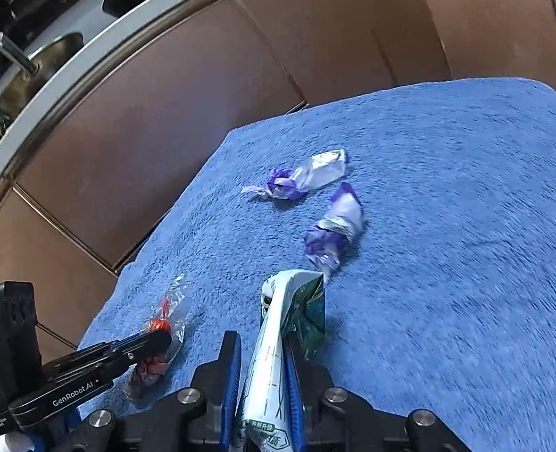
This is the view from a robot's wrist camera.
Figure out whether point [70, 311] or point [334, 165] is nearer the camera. Point [334, 165].
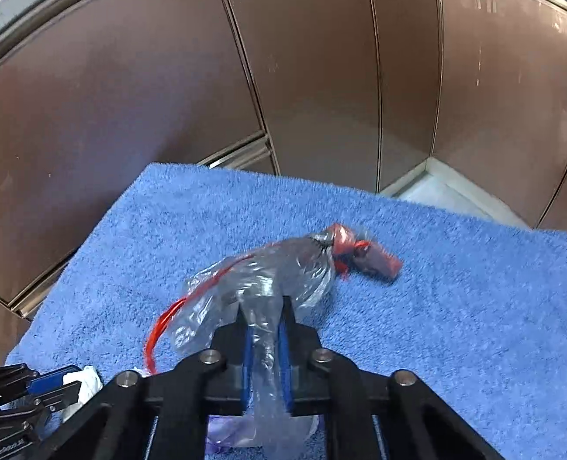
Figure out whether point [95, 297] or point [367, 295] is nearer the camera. Point [367, 295].
